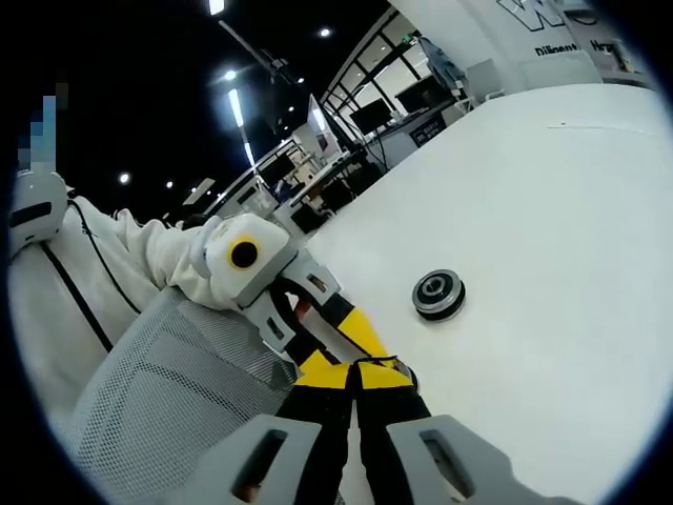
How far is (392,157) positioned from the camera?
2.11 m

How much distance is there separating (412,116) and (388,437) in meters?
2.53

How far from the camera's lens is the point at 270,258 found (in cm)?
18.0

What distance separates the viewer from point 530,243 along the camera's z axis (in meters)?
0.14

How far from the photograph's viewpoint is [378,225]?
379 mm

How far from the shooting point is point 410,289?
21.0 centimetres

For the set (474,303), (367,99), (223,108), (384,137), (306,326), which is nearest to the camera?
(474,303)

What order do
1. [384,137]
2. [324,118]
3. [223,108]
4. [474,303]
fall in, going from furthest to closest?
[223,108], [384,137], [324,118], [474,303]

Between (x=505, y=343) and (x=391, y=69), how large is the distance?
13.415ft

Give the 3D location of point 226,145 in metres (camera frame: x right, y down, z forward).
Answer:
(-2.315, -2.217, 3.518)

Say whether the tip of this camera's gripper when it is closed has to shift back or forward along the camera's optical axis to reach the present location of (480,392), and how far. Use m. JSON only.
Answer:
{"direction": "back", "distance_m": 0.029}

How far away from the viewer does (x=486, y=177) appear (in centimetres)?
26.3

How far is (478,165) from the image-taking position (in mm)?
303

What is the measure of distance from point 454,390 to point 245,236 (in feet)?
0.60

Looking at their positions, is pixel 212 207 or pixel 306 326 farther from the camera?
pixel 212 207

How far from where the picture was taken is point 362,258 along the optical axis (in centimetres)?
32.5

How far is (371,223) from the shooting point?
0.41m

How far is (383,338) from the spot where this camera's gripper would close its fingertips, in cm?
6.7

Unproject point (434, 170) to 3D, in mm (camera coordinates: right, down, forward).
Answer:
(187, -182, 411)

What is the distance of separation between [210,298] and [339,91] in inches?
199.93

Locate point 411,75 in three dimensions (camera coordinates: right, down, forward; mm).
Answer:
(1038, -2846, 2465)

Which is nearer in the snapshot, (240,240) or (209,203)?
(240,240)

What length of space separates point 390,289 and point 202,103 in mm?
3515

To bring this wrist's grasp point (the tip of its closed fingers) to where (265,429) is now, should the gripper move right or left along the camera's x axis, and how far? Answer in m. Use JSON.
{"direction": "left", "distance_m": 0.026}

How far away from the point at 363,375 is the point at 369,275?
191 mm

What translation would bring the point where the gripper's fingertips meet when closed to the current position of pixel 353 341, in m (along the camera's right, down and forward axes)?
(0.002, -0.007, 0.016)
